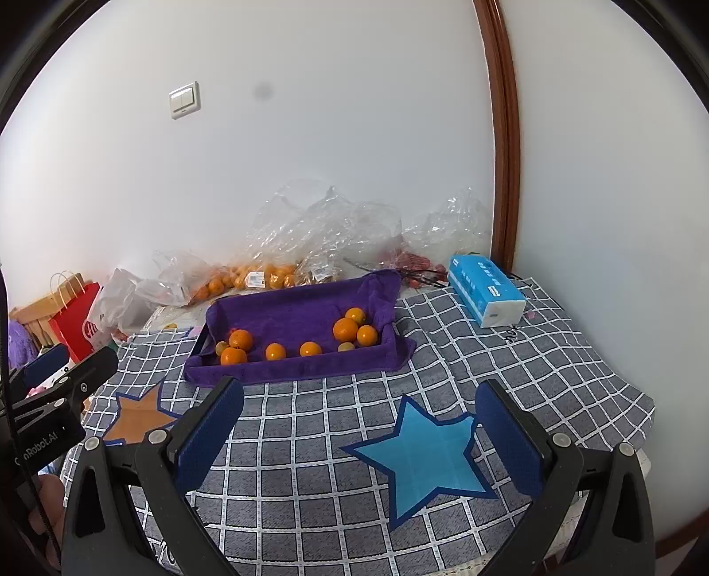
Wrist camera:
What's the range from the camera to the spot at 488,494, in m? around 0.209 metres
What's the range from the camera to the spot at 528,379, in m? around 0.321 metres
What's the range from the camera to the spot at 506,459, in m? around 0.076 metres
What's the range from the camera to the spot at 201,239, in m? around 0.640 metres
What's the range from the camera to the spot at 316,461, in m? around 0.265 metres
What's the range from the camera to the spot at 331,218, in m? around 0.539 metres
